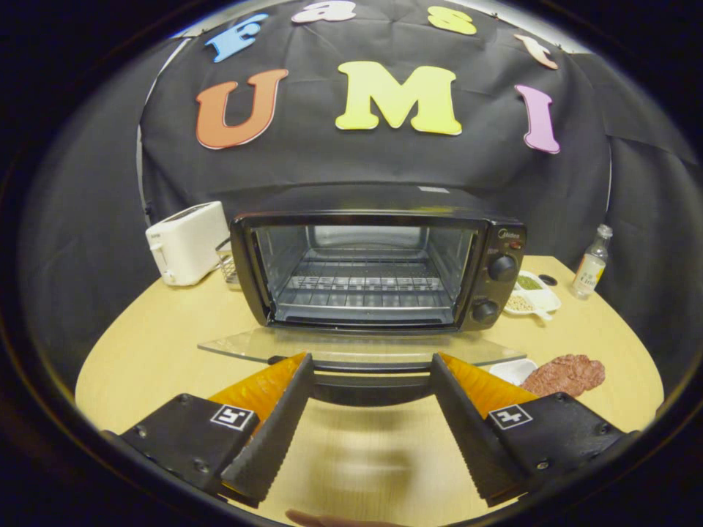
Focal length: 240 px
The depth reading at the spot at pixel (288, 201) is 30.1 cm.
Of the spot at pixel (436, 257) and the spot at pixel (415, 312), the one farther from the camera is the spot at pixel (436, 257).
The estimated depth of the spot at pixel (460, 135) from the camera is 52.3 cm.
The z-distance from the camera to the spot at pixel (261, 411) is 7.8 cm.
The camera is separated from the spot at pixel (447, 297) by 31.2 cm.
